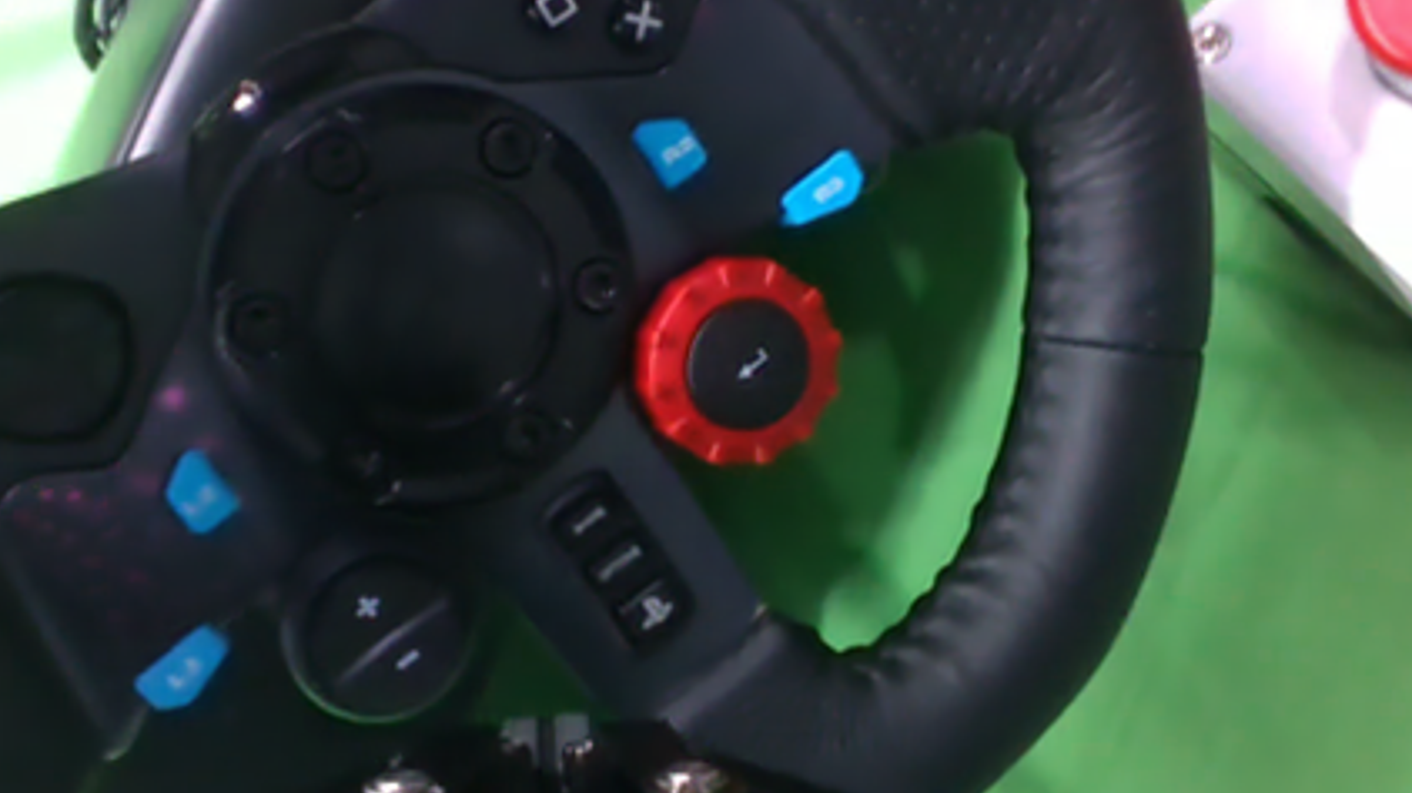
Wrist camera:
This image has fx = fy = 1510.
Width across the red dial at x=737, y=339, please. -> About 35 mm
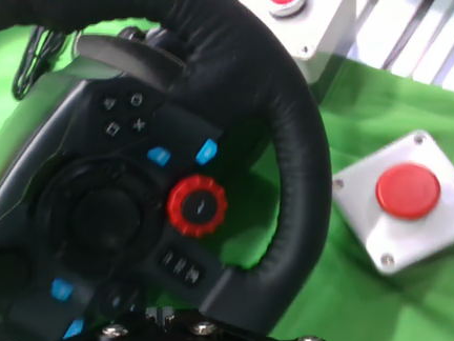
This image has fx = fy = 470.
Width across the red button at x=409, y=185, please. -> About 33 mm
